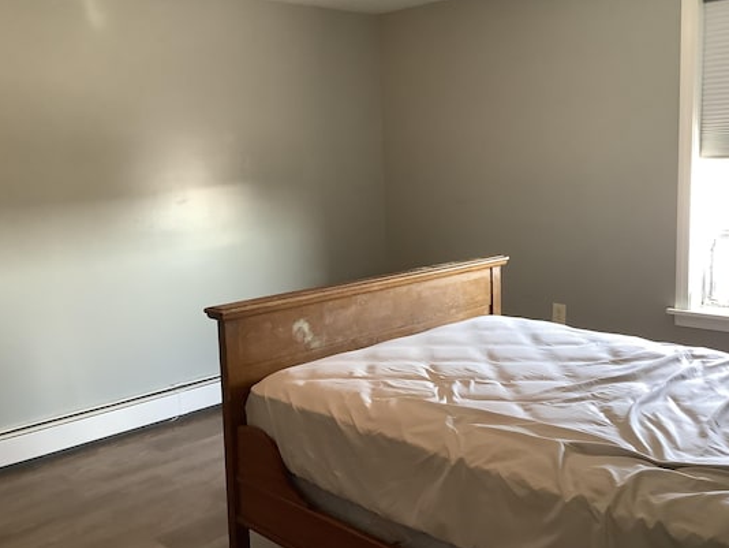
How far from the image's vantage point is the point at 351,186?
4.54 metres

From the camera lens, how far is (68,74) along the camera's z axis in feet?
10.9

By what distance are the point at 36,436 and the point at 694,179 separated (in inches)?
124

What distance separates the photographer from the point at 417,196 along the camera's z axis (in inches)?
179

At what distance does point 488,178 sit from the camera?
163 inches

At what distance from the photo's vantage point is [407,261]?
15.4 feet

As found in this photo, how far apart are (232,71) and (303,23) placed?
1.88ft

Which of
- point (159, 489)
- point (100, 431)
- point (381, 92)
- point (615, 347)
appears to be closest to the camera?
point (615, 347)

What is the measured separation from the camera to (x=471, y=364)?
231 cm

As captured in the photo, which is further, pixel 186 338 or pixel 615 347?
pixel 186 338

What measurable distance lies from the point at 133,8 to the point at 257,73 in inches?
29.5

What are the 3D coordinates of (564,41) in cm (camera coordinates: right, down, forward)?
(98, -114, 372)

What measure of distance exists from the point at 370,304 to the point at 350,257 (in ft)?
6.50

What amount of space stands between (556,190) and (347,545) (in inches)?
95.8

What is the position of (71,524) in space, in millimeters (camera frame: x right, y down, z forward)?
(-1074, 916, 2732)

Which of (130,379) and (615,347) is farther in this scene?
(130,379)

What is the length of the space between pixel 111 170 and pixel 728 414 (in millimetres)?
2761

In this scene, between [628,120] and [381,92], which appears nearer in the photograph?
[628,120]

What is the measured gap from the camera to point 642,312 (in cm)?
360

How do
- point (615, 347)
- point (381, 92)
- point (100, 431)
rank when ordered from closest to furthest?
point (615, 347) < point (100, 431) < point (381, 92)

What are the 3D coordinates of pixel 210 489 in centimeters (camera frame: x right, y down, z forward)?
(-61, 86, 298)

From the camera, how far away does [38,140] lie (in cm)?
324

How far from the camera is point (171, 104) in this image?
3670 mm
